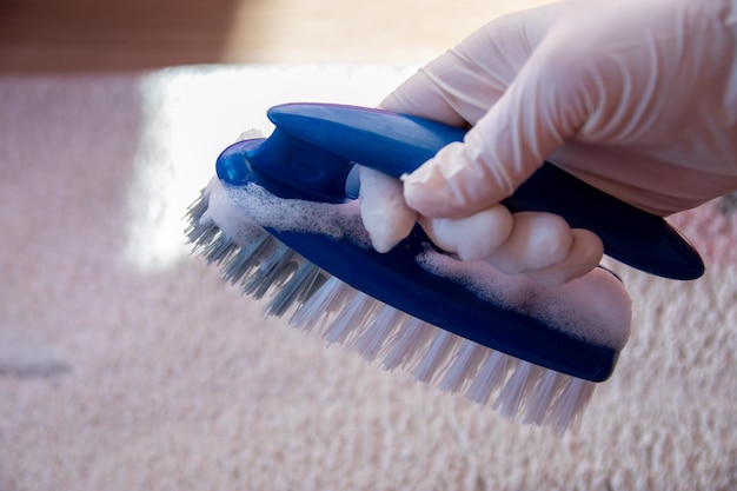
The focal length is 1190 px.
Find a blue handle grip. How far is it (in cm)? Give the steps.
Pixel: (412, 143)
Opposite edges: (221, 160), (695, 249)
Apparent size = sqrt((695 - 221)**2 + (249 - 160)**2) = 482 px
Real size ~ 14.0 cm
Depth = focal length * real size / apparent size = 1190 * 14.0 / 482 = 34.6 cm
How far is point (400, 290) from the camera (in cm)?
37.2
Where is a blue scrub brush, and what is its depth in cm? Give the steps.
Pixel: (424, 284)
Opposite edges: (208, 185), (625, 337)
Apparent size = sqrt((625 - 208)**2 + (337 - 185)**2) = 444 px
Real size ~ 14.0 cm
Depth = focal length * real size / apparent size = 1190 * 14.0 / 444 = 37.5 cm
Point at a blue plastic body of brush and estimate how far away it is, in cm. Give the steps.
Pixel: (397, 273)
Opposite edges: (231, 146), (694, 277)
Apparent size = sqrt((694 - 231)**2 + (277 - 146)**2) = 481 px
Real size ~ 14.5 cm
Depth = focal length * real size / apparent size = 1190 * 14.5 / 481 = 35.9 cm
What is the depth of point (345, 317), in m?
0.395
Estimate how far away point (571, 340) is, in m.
0.379
